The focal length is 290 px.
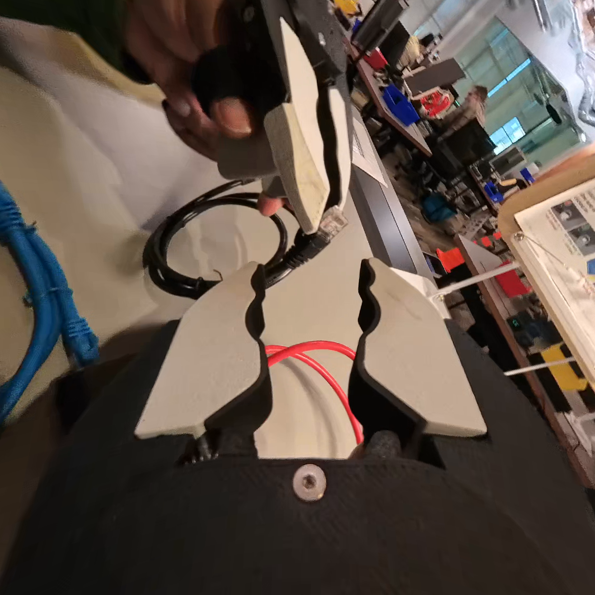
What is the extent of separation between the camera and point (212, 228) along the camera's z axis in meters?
0.266

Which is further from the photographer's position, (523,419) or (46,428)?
(46,428)

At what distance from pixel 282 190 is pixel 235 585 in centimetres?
17.9

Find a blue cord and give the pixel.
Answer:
[45, 274]

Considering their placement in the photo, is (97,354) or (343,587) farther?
(97,354)

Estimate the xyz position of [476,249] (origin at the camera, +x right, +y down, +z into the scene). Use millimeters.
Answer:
(1089, -302, 1665)

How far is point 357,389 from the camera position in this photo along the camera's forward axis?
0.077 meters

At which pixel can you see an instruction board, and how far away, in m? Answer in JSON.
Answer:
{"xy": [586, 274], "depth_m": 0.344}

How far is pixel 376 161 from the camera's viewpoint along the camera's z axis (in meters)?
0.642

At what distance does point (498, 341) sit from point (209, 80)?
170.6cm

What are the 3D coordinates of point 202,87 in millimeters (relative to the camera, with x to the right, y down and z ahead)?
(-47, -105, 141)

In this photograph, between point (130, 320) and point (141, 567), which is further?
point (130, 320)

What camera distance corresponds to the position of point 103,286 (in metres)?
0.192

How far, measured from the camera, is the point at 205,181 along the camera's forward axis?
11.24 inches

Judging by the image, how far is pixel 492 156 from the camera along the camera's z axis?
11.215 feet

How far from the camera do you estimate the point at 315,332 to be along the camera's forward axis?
0.289m

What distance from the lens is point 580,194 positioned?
1.180 feet

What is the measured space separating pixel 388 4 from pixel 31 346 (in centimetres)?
219.7

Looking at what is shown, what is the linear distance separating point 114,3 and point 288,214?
8.50 inches
